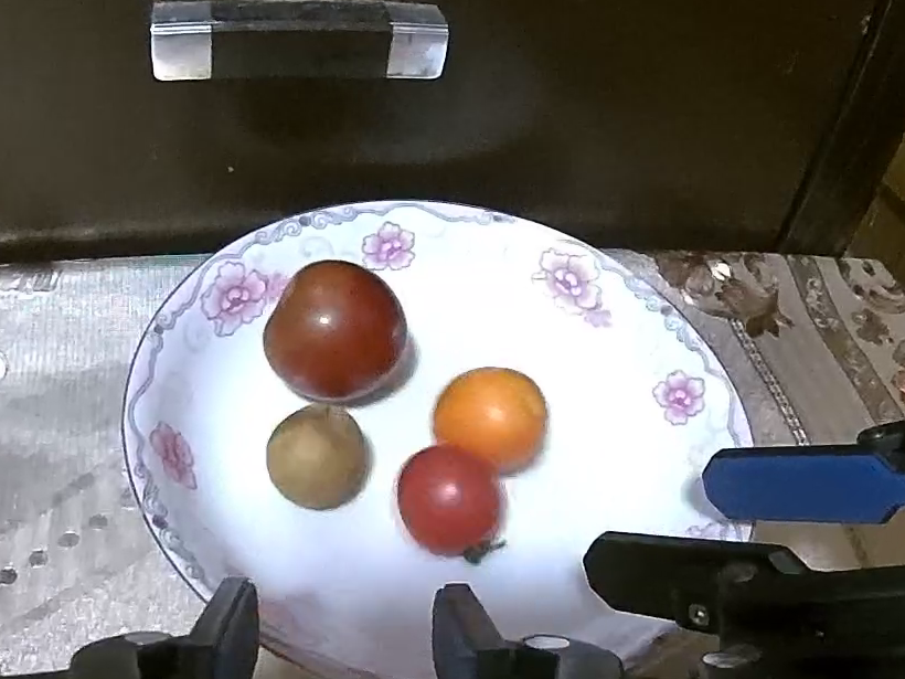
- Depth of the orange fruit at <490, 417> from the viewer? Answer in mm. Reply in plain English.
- The orange fruit at <490, 417> appears at a camera distance of 227 millimetres.
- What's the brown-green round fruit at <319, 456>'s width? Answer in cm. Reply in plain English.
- The true width of the brown-green round fruit at <319, 456> is 3 centimetres.
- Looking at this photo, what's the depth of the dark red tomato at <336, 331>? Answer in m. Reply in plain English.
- The camera is separated from the dark red tomato at <336, 331> by 0.23 metres.
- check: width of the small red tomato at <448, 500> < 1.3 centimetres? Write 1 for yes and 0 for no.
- 0
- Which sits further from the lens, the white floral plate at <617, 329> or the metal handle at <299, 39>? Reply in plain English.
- Between the metal handle at <299, 39> and the white floral plate at <617, 329>, the more distant from the lens is the white floral plate.
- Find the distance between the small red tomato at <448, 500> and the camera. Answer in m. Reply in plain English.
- Measured from the camera, the small red tomato at <448, 500> is 0.21 metres away.
